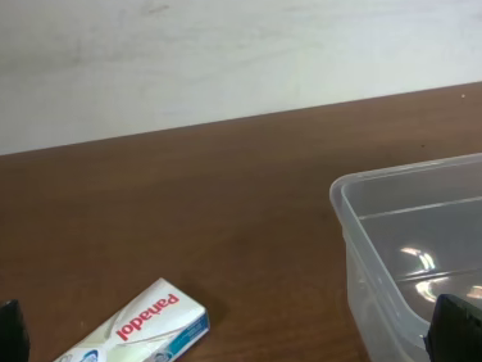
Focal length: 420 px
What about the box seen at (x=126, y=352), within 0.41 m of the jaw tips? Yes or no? yes
